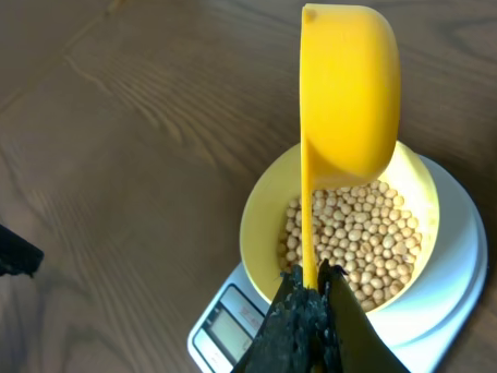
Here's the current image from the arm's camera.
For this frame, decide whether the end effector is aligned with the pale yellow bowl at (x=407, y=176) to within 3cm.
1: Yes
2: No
2
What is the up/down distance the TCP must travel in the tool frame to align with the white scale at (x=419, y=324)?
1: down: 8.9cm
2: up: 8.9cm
1
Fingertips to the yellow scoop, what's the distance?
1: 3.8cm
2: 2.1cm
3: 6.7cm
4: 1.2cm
3
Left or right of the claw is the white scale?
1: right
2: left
1
